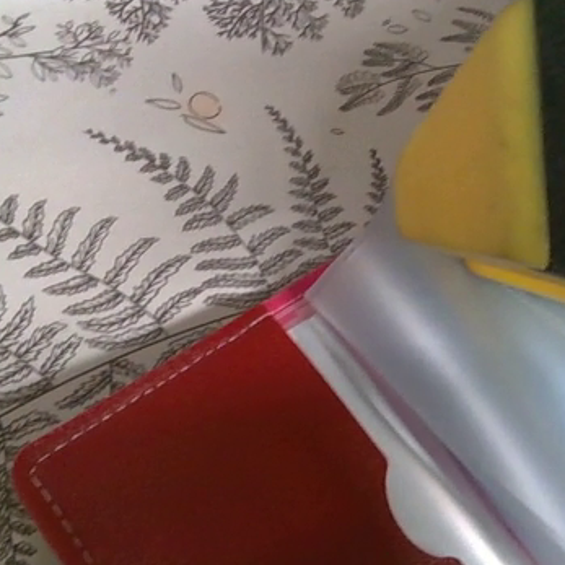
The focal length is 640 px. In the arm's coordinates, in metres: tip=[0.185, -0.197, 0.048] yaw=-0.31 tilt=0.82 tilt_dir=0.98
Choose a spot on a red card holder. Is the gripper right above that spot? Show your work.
Red card holder: at (212, 510)
Spot straight below the gripper: (242, 520)
Gap right in the picture ≈ -0.006 m
Gap up in the picture ≈ 0.002 m
Picture right, in the arm's axes = (cos(yaw), sin(yaw)) = (cos(-0.31), sin(-0.31)) = (0.952, -0.305)
Picture up, in the arm's axes = (-sin(yaw), cos(yaw)) = (0.305, 0.952)
Move = gap right · picture right + gap up · picture up = -0.006 · (0.952, -0.305) + 0.002 · (0.305, 0.952) = (-0.005, 0.004) m
Target = tip + move = (0.185, -0.197) + (-0.005, 0.004) = (0.180, -0.193) m
Distance to move = √((-0.005)² + 0.004²) = 0.006 m
Lined up (within 0.02 m)? 0.006 < 0.02, so yes
